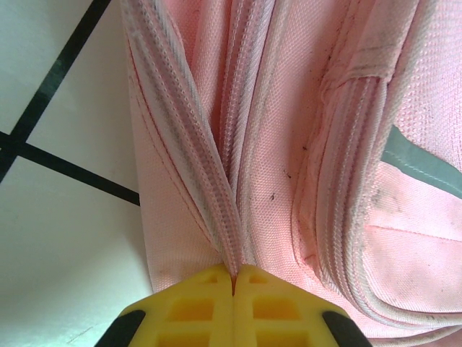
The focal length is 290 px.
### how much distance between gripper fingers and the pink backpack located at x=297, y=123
2.5 inches

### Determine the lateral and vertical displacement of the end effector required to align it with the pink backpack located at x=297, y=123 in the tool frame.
1.0 inches to the right, 1.6 inches up

